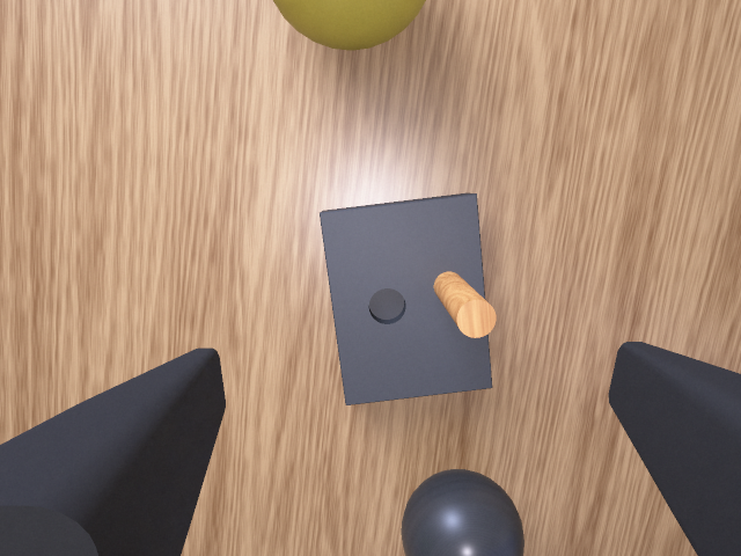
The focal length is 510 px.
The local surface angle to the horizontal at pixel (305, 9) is 63°.
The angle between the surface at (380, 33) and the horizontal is 78°.
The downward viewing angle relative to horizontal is 80°.
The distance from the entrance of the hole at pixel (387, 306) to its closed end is 8 millimetres.
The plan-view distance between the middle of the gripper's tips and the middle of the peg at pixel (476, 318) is 25 millimetres.
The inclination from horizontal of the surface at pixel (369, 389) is 0°.
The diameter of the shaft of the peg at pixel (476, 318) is 13 millimetres.
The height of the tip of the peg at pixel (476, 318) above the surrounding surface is 56 millimetres.
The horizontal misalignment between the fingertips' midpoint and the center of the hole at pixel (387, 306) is 9 millimetres.
